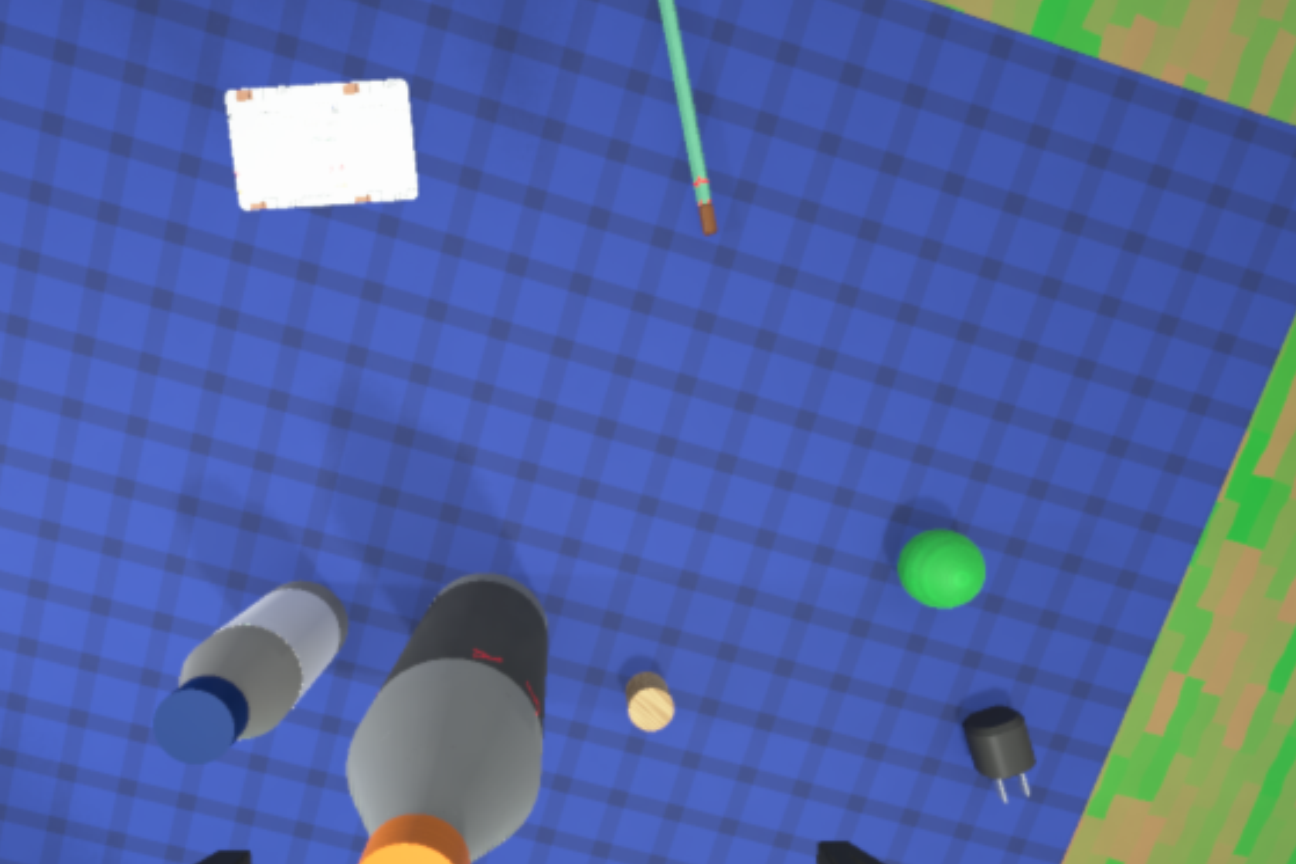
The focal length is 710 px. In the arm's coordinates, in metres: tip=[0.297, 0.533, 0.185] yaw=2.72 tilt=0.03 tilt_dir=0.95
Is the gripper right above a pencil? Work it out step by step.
Pencil: at (682, 84)
Spot straight below the gripper: (555, 523)
Error right in the picture: about 0.061 m
Error up in the picture: about 0.214 m
Picture right, in the arm's axes = (cos(yaw), sin(yaw)) = (cos(2.72), sin(2.72)) = (-0.912, 0.409)
Picture up, in the arm's axes = (-sin(yaw), cos(yaw)) = (-0.409, -0.912)
Move = error right * picture right + error up * picture up = 0.061 * (-0.912, 0.409) + 0.214 * (-0.409, -0.912) = (-0.143, -0.170) m
Target = tip + move = (0.297, 0.533) + (-0.143, -0.170) = (0.154, 0.363) m
Distance to move = sqrt((-0.143)^2 + (-0.170)^2) = 0.222 m
Lined up (within 0.02 m)? 0.222 >= 0.02, so no
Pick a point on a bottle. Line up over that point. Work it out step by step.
Bottle: at (448, 756)
Spot straight below the gripper: (555, 523)
Error right in the picture: about -0.032 m
Error up in the picture: about -0.039 m
Picture right, in the arm's axes = (cos(yaw), sin(yaw)) = (cos(2.72), sin(2.72)) = (-0.912, 0.409)
Picture up, in the arm's axes = (-sin(yaw), cos(yaw)) = (-0.409, -0.912)
Move = error right * picture right + error up * picture up = -0.032 * (-0.912, 0.409) + (-0.039) * (-0.409, -0.912) = (0.045, 0.022) m
Target = tip + move = (0.297, 0.533) + (0.045, 0.022) = (0.342, 0.555) m
Distance to move = sqrt(0.045^2 + 0.022^2) = 0.050 m
Lined up already (within 0.02 m)? 0.050 >= 0.02, so no
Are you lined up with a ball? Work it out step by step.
Ball: at (942, 568)
Spot straight below the gripper: (555, 523)
Error right in the picture: about 0.187 m
Error up in the picture: about -0.015 m
Picture right, in the arm's axes = (cos(yaw), sin(yaw)) = (cos(2.72), sin(2.72)) = (-0.912, 0.409)
Picture up, in the arm's axes = (-sin(yaw), cos(yaw)) = (-0.409, -0.912)
Move = error right * picture right + error up * picture up = 0.187 * (-0.912, 0.409) + (-0.015) * (-0.409, -0.912) = (-0.164, 0.090) m
Target = tip + move = (0.297, 0.533) + (-0.164, 0.090) = (0.133, 0.623) m
Distance to move = sqrt((-0.164)^2 + 0.090^2) = 0.187 m
Lined up (within 0.02 m)? 0.187 >= 0.02, so no
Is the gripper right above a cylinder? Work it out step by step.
Cylinder: at (650, 700)
Spot straight below the gripper: (555, 523)
Error right in the picture: about 0.049 m
Error up in the picture: about -0.089 m
Picture right, in the arm's axes = (cos(yaw), sin(yaw)) = (cos(2.72), sin(2.72)) = (-0.912, 0.409)
Picture up, in the arm's axes = (-sin(yaw), cos(yaw)) = (-0.409, -0.912)
Move = error right * picture right + error up * picture up = 0.049 * (-0.912, 0.409) + (-0.089) * (-0.409, -0.912) = (-0.008, 0.101) m
Target = tip + move = (0.297, 0.533) + (-0.008, 0.101) = (0.289, 0.634) m
Distance to move = sqrt((-0.008)^2 + 0.101^2) = 0.101 m
Lined up (within 0.02 m)? 0.101 >= 0.02, so no
